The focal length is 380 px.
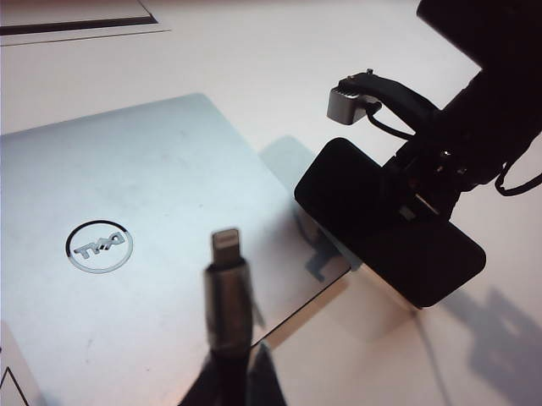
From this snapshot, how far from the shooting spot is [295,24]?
59.4 centimetres

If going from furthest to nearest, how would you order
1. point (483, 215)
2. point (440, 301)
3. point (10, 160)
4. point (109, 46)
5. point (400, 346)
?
point (483, 215), point (109, 46), point (440, 301), point (400, 346), point (10, 160)

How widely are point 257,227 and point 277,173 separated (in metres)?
0.090

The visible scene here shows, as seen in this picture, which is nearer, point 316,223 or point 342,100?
point 342,100

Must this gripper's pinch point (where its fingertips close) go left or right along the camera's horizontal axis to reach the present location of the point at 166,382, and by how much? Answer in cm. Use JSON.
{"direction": "left", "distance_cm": 5.6}

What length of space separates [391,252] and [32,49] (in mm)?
385

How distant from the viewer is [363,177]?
328mm

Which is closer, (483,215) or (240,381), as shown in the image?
(240,381)

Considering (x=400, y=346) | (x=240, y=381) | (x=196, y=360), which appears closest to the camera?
(x=240, y=381)

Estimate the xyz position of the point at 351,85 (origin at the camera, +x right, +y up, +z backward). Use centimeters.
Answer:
(5.5, 8.9, -28.9)

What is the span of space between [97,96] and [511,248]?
0.478 meters

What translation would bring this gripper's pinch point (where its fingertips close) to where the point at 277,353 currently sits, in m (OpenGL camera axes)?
(0.009, -0.070, -0.184)

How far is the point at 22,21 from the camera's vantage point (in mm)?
385

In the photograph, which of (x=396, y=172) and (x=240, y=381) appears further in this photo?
(x=396, y=172)

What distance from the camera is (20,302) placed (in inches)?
8.73

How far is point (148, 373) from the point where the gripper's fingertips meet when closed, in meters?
0.158

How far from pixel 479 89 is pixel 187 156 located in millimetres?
226

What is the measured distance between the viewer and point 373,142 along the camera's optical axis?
0.481m

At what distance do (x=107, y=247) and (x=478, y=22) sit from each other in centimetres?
27.1

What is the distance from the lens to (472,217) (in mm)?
463

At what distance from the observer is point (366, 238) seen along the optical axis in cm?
33.8

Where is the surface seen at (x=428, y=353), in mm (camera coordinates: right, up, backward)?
(126, -126, -326)

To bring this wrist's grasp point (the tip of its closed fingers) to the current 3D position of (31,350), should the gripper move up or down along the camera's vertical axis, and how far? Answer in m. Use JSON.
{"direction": "down", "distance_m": 0.042}

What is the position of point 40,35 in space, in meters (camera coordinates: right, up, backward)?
(-0.236, 0.167, -0.382)

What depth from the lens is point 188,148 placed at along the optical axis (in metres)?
0.339

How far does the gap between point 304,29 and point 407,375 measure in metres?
0.503

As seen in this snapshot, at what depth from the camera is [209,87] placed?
0.429m
